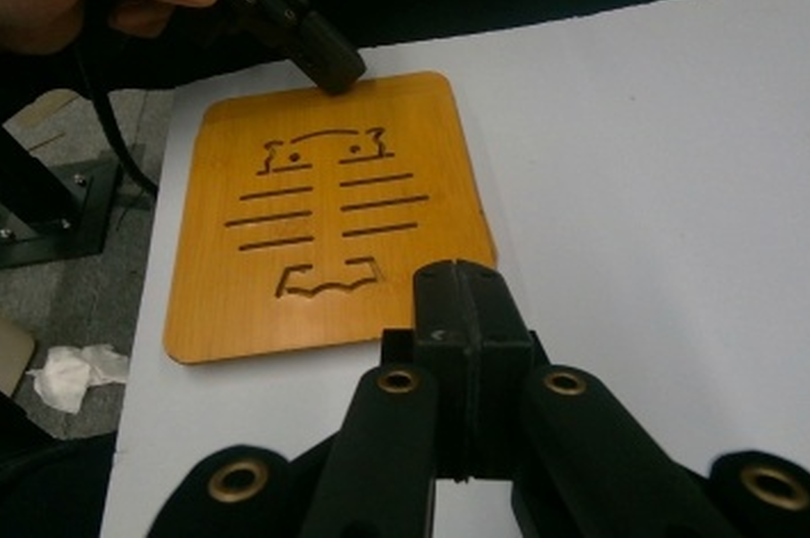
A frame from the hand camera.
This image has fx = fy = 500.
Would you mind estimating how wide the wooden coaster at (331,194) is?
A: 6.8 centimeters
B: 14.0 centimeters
B
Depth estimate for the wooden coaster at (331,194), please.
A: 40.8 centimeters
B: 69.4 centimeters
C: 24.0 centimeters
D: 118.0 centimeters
C
